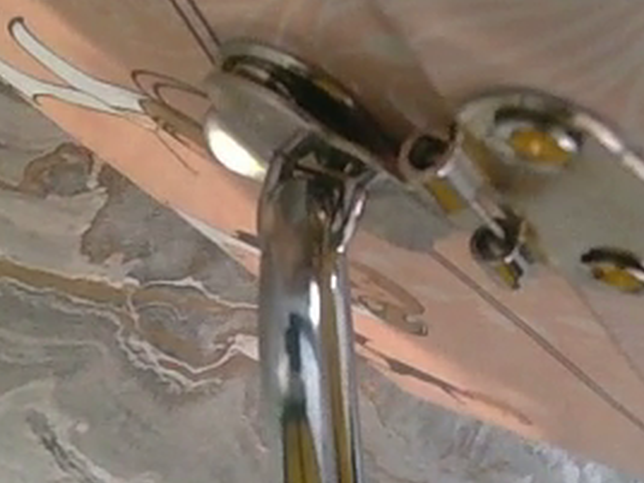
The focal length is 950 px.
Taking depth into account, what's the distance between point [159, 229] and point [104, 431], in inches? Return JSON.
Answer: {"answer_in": 1}
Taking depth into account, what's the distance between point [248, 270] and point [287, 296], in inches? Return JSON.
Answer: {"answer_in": 3}
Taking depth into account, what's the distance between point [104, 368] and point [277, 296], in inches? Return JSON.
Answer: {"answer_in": 3}
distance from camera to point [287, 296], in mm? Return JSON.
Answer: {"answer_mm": 67}
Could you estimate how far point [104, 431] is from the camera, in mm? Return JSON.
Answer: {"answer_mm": 130}
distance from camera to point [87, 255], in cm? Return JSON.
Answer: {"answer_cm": 12}
